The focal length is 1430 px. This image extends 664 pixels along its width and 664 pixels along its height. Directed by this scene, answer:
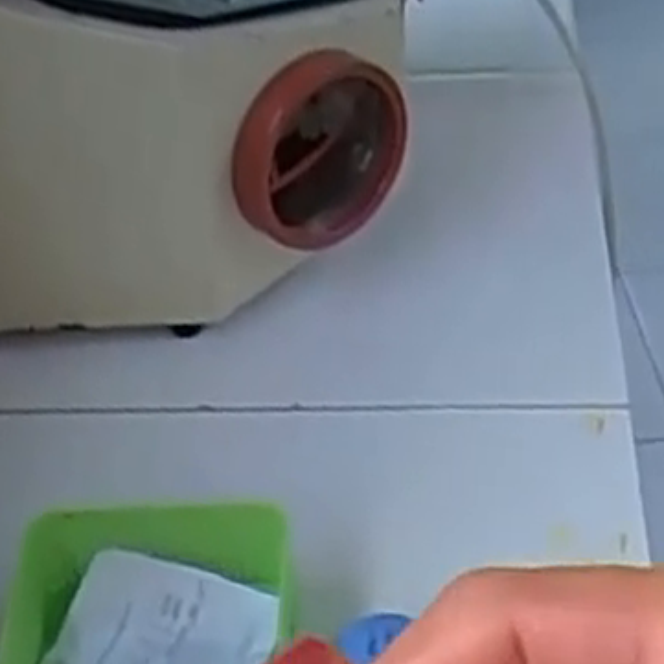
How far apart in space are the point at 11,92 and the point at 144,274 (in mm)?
139

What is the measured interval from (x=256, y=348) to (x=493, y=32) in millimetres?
401

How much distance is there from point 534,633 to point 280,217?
681 millimetres

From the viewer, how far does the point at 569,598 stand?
0.22m

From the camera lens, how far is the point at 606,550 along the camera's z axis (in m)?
0.75

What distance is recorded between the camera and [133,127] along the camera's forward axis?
0.82 m

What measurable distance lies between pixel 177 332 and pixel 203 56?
18.5 cm

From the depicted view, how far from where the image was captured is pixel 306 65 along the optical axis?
0.82m

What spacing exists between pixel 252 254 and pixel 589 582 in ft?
2.18

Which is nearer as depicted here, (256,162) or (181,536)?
(181,536)

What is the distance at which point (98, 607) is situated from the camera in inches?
27.42

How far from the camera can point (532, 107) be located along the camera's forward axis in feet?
3.63

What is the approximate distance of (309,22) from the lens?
823 mm

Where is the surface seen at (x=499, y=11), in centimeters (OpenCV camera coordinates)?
(13.0, -24.8, 115.0)

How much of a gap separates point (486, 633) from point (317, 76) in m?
0.65

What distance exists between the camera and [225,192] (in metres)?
0.86

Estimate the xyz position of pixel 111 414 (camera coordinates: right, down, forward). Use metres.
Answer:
(-0.130, 0.049, 0.838)

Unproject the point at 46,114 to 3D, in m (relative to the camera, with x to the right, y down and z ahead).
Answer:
(-0.161, -0.122, 0.814)

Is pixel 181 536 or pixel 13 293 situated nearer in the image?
pixel 181 536

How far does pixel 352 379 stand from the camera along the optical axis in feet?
3.02
